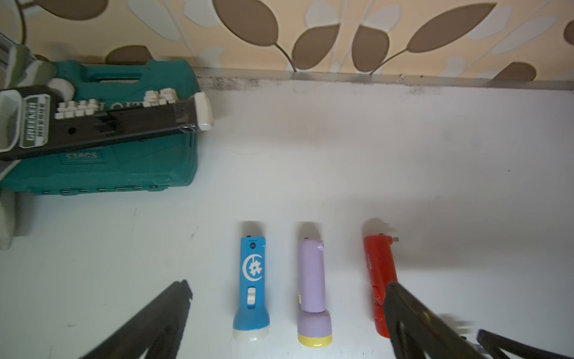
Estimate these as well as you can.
Compare the depth of point x=324, y=242 and point x=512, y=161; which is closer to the camera?

point x=324, y=242

Compare the depth of point x=488, y=290 and point x=491, y=122; which is closer to the camera?

point x=488, y=290

Looking at this photo, what's the depth of point x=173, y=40? I need it in cm.

34.4 cm

From this vantage point, how far off is point x=249, y=45? I need it in cm.

35.6 cm

How much distance separates the camera from point x=440, y=152? I need it in cm.

37.1 cm

